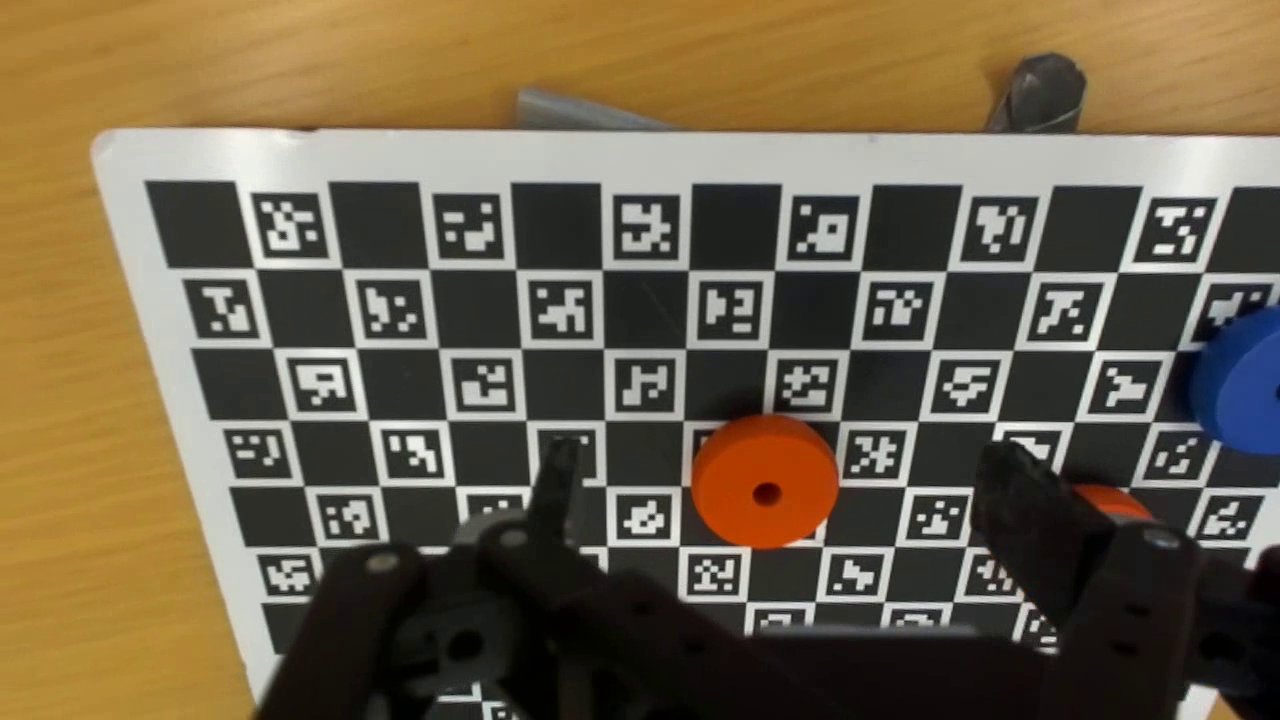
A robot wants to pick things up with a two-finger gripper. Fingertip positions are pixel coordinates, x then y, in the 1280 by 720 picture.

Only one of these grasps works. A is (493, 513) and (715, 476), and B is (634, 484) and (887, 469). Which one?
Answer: B

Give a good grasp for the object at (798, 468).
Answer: [[651, 499], [875, 443]]

